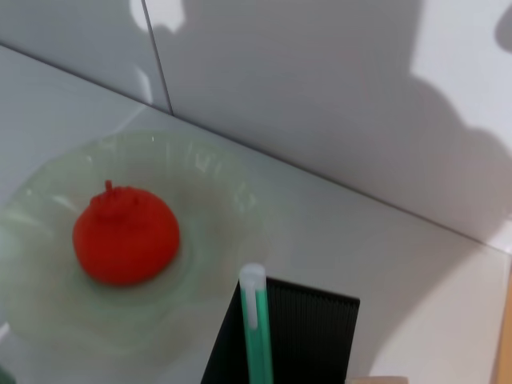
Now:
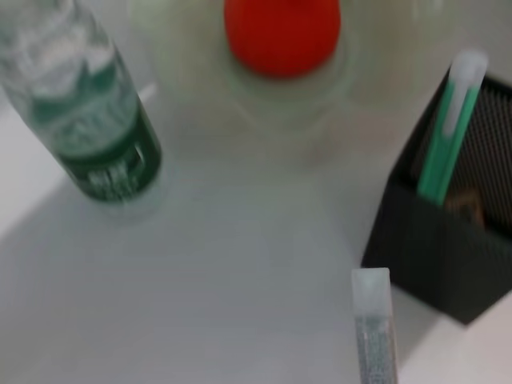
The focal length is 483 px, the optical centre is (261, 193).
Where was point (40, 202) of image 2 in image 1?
out of view
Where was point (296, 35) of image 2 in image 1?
[135, 249]
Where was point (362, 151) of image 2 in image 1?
[214, 337]
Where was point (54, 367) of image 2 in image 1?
out of view
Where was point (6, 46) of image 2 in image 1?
out of view
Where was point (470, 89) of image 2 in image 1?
[257, 292]
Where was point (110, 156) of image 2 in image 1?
out of view
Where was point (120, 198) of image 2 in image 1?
out of view
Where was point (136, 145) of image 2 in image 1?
out of view
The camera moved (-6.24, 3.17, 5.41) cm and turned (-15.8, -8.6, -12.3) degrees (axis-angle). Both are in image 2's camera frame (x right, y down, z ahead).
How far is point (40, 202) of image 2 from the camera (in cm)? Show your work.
Same point in image 1: out of view, so can't triangulate
Depth ≈ 34.7 cm
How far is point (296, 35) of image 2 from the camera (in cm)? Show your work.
Same point in image 1: (135, 249)
Lens distortion: small
With the camera's turn undone = (135, 249) rotated by (15.8, 8.6, 12.3) degrees = (214, 96)
Parallax in x = 214 − 296 = -82 px
Pixels from centre = 214 − 261 = -47 px
Depth = (focal length × move right − pixels from centre × move ahead) ÷ parallax = (483 × (-6.24) − (-47) × 5.41) ÷ (-82) = (-3013.92 − (-254.27)) ÷ (-82) = -2759.65 ÷ (-82) = 33.7 cm
